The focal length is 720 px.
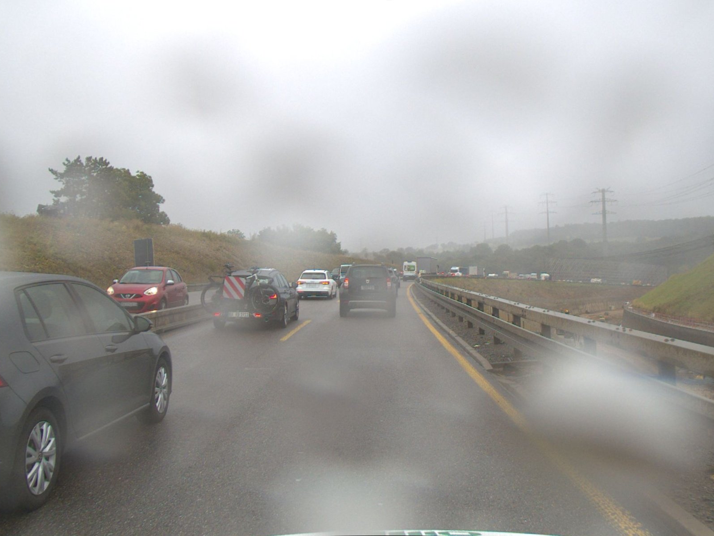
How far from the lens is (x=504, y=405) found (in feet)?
26.3

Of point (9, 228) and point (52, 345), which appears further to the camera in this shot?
point (9, 228)

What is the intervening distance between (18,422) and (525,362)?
8366mm

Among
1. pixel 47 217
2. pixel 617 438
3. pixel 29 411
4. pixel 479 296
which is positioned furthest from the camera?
pixel 47 217

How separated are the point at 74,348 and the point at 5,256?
4024cm

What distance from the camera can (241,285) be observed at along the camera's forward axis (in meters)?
16.7

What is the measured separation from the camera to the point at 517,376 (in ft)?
35.3

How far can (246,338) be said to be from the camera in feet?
54.6

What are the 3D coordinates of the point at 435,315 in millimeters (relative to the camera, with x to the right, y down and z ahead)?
(2414, 1390, 21937)

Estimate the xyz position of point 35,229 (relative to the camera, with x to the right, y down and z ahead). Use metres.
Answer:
(-23.45, -2.69, 53.52)

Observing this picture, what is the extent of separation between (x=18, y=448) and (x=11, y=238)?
4720 cm

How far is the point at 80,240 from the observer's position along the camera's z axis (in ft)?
191

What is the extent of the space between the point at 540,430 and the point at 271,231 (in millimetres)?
10949

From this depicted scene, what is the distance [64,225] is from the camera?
60.1 meters

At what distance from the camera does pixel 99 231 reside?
65.0 meters

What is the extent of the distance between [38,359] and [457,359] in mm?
8364

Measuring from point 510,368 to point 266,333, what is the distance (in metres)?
7.22

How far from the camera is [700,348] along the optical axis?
498cm

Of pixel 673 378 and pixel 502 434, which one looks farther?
pixel 502 434

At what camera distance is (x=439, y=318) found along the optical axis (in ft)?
68.7

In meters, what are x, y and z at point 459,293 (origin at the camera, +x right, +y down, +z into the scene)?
(2.76, 0.64, 19.31)

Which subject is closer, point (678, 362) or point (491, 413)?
point (678, 362)

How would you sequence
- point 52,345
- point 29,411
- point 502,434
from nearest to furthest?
point 29,411 < point 52,345 < point 502,434
